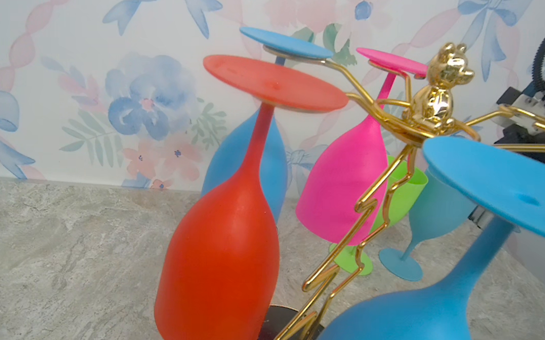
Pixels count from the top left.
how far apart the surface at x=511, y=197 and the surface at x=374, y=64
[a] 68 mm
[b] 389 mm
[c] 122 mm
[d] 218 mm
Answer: d
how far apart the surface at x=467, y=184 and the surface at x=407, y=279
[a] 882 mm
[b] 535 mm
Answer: b
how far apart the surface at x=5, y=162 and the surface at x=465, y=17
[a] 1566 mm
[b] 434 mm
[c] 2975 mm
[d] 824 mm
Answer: d
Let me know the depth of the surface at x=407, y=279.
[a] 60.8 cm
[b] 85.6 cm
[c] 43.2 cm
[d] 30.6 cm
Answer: a
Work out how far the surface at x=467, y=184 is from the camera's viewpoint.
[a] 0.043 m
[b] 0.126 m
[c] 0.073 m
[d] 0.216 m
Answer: b
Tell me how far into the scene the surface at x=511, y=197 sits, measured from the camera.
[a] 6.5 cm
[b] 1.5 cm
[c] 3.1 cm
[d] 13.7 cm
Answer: d
